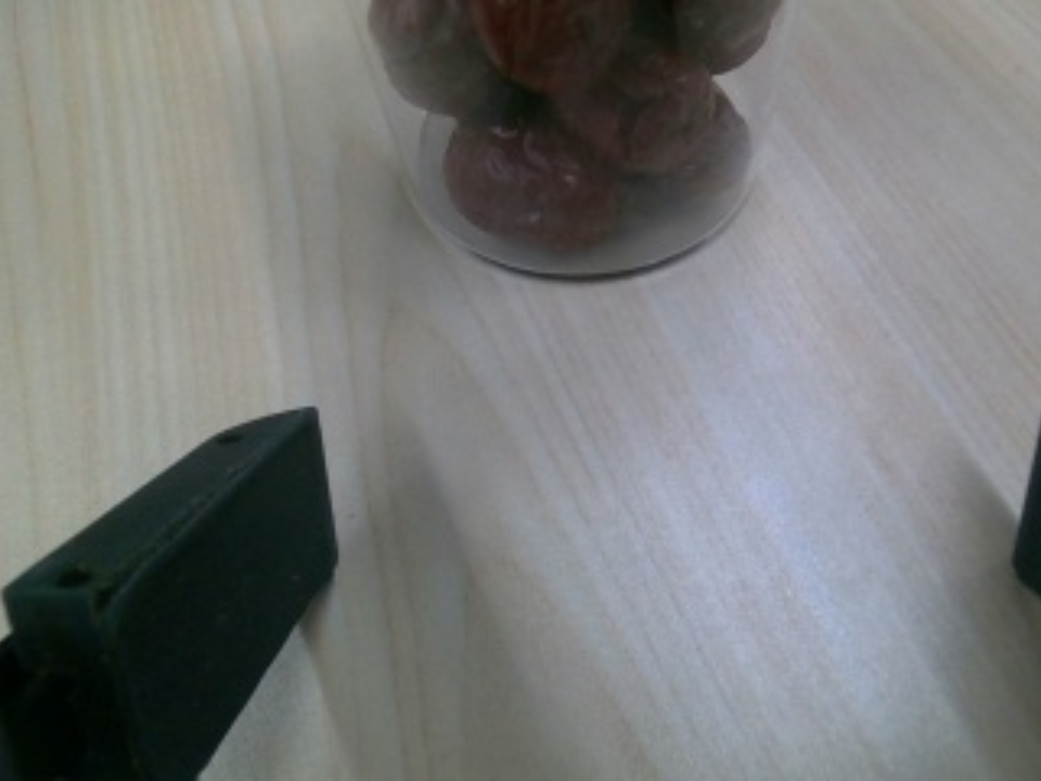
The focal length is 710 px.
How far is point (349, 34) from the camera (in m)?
0.145
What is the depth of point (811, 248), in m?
0.120
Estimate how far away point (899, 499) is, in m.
0.100
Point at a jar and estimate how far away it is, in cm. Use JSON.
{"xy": [580, 105], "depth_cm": 9.3}
